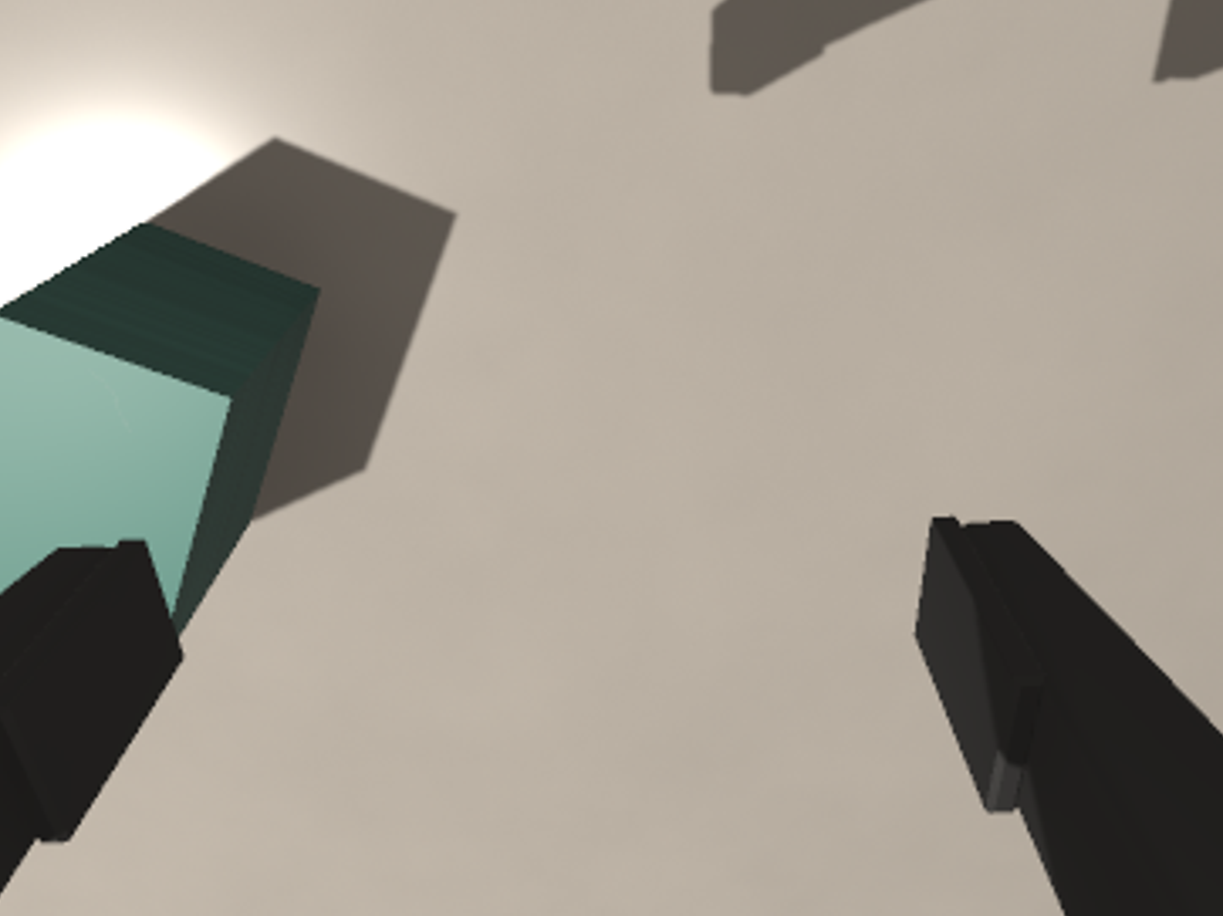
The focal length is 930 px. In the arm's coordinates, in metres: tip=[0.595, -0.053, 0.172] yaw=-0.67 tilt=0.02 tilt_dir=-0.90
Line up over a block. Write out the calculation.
Block: pixel (130, 414)
Where the gripper would land: (581, 240)
Offset right in the image ≈ -0.071 m
Offset up in the image ≈ -0.010 m
Image right, in the arm's axes = (cos(yaw), sin(yaw)) = (cos(-0.67), sin(-0.67)) = (0.784, -0.621)
Image up, in the arm's axes = (-sin(yaw), cos(yaw)) = (0.621, 0.784)
Move = offset right × image right + offset up × image up = -0.071 × (0.784, -0.621) + (-0.010) × (0.621, 0.784) = (-0.062, 0.036) m
New position = tip + move = (0.595, -0.053) + (-0.062, 0.036) = (0.533, -0.017) m
Distance to move = √((-0.062)² + 0.036²) = 0.072 m
Lined up before moving (within 0.02 m)? 0.072 ≥ 0.02, so no
